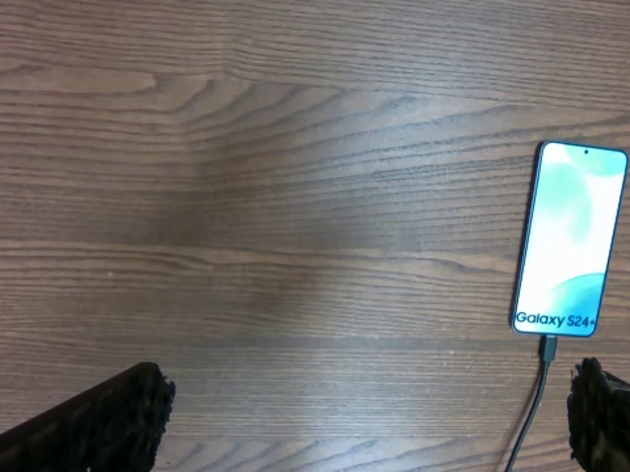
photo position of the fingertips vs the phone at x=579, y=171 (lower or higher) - Lower
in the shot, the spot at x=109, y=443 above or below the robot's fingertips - Below
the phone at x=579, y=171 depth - 34 centimeters
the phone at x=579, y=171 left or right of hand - Right
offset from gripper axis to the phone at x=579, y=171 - Right by 16 centimeters, then down by 3 centimeters
